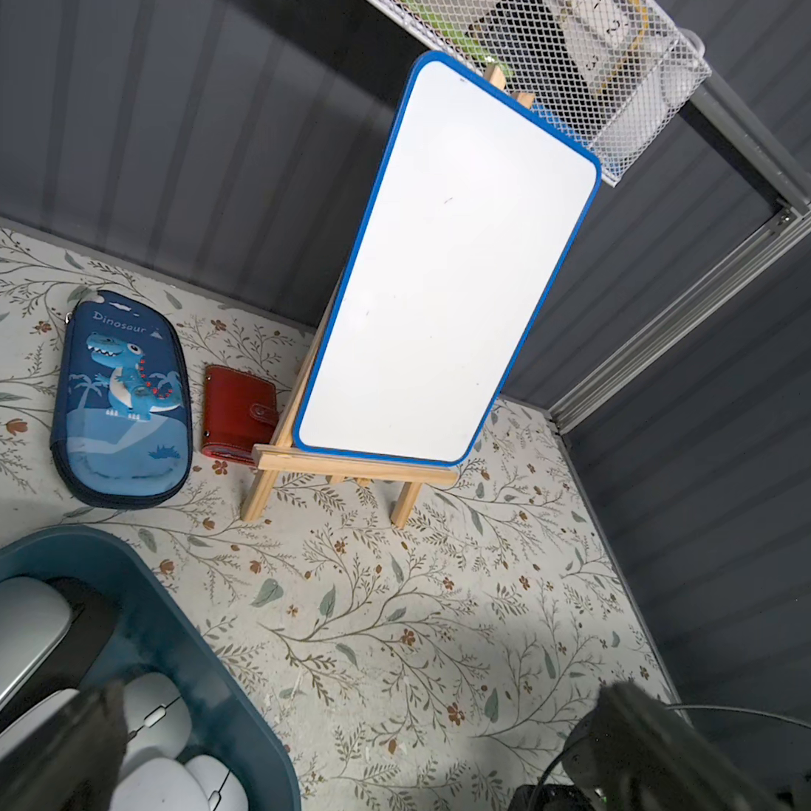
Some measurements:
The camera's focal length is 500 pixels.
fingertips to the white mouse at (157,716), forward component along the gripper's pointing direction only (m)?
0.149 metres

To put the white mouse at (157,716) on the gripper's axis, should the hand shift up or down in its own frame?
down

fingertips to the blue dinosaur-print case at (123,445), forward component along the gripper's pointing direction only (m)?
0.301 metres

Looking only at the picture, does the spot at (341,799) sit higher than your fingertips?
no

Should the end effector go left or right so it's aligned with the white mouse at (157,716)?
left

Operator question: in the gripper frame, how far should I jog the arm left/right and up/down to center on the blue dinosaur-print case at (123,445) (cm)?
18.9 centimetres to the left, 11.1 centimetres down

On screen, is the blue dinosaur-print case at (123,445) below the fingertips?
no

